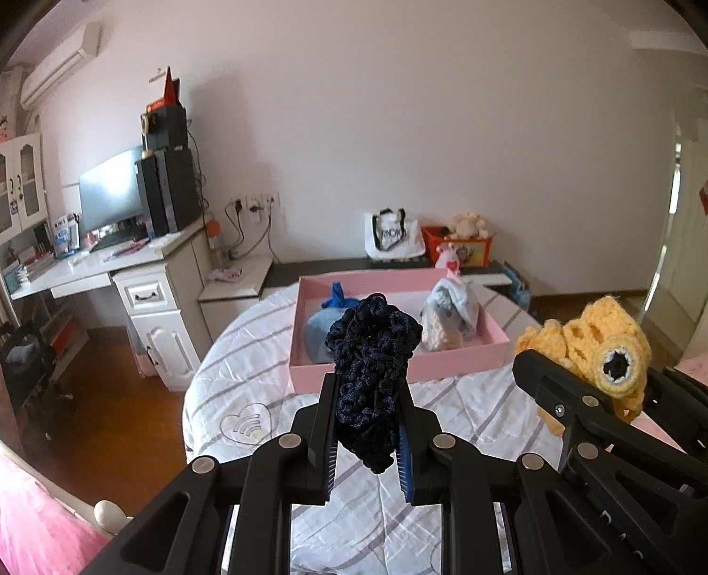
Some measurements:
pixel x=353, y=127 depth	1.67 m.
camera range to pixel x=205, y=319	1.66 m.
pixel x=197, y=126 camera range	1.53 m.
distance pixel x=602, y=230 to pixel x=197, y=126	3.37 m.
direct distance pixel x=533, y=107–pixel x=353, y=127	1.31 m.
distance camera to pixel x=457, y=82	1.54 m.
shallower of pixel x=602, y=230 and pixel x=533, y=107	Pixel x=533, y=107.
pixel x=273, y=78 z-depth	1.46 m.
